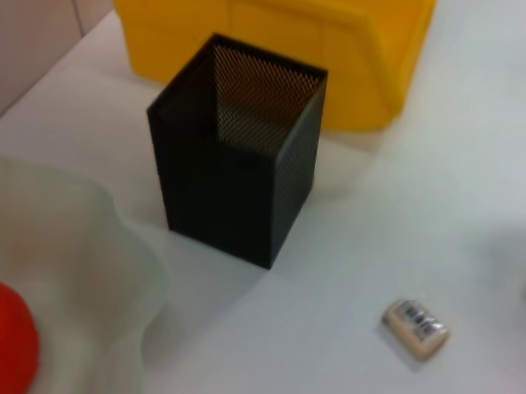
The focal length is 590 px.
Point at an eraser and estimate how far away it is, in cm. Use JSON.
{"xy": [416, 328], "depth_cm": 33.7}
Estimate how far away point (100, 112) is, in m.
0.442
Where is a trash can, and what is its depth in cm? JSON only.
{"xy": [282, 13], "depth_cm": 36.7}
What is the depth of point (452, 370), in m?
0.333
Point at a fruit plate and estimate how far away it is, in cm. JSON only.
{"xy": [76, 256], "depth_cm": 33.9}
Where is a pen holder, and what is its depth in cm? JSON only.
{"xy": [242, 159], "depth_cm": 29.4}
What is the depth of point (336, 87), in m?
0.404
